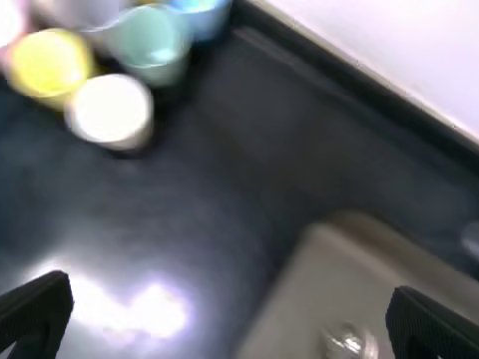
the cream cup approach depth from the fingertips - 275 mm
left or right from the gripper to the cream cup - left
